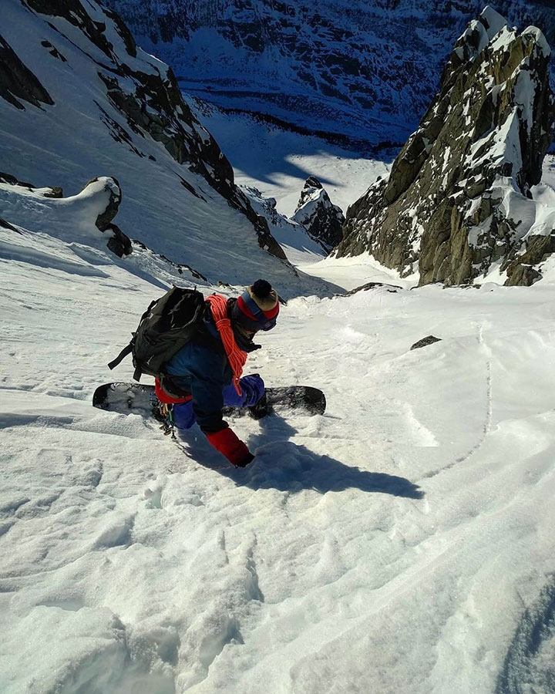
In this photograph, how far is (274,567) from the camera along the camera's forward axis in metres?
2.07

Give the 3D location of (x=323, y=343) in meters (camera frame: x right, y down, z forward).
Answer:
(0.82, -0.06, 7.77)

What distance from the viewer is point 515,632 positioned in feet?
5.16

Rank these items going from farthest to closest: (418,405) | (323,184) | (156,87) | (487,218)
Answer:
(323,184) → (156,87) → (487,218) → (418,405)

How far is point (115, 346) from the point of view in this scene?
5.81 metres

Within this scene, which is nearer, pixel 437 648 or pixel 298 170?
pixel 437 648

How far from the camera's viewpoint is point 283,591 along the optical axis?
1.94 meters

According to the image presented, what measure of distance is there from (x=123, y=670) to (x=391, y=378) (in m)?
4.21

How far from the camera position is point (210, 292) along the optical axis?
48.1ft

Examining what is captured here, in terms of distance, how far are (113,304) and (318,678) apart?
7709 millimetres

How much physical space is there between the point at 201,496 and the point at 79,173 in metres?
18.7

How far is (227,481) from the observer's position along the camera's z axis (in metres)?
2.98

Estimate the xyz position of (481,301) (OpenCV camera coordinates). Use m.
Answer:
(4.18, -0.94, 8.92)

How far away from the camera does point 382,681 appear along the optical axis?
146 centimetres

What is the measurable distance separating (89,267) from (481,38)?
30893 millimetres

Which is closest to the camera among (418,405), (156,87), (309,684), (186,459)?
(309,684)

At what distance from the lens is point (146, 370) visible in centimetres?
337

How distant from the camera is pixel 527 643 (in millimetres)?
1552

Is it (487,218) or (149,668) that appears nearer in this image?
(149,668)

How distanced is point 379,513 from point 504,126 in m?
25.3

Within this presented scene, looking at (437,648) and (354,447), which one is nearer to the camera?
(437,648)

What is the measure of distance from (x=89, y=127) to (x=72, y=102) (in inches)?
60.5

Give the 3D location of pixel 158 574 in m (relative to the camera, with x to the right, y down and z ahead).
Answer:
(-0.54, 1.03, 1.96)
